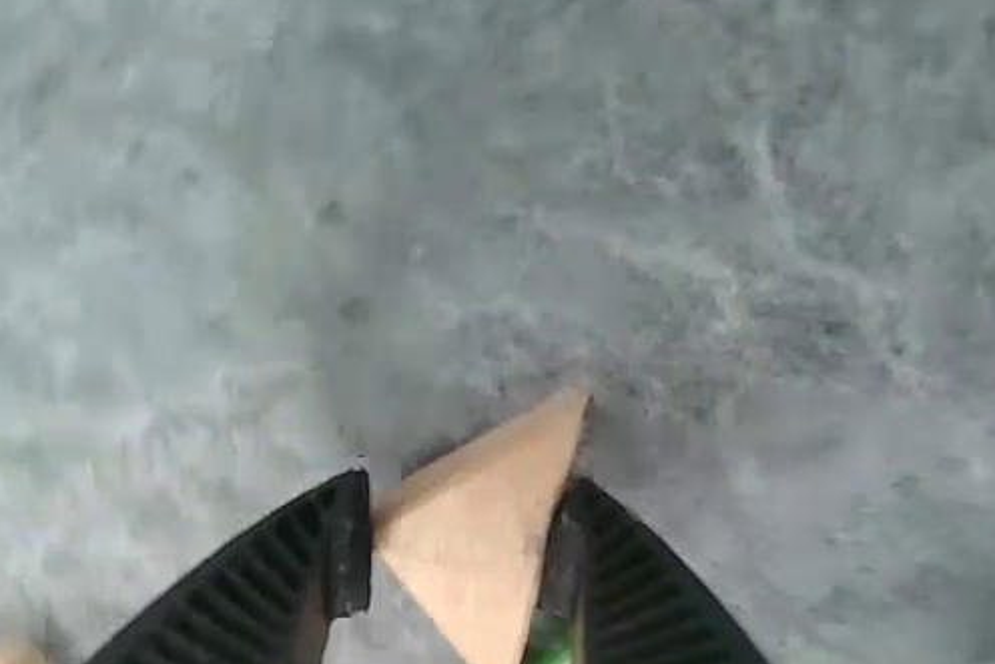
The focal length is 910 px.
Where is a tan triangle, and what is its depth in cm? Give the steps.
Pixel: (462, 530)
Opposite edges: (376, 506), (543, 549)
Span in the image = sqrt((543 - 376)^2 + (549 - 506)^2) = 172 px
Physical span ≈ 2.3 cm
Distance = focal length * physical span / span in the image = 910 * 2.3 / 172 = 12.2 cm
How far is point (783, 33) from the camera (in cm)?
10.8
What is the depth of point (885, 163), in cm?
11.0
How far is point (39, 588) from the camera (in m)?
0.145
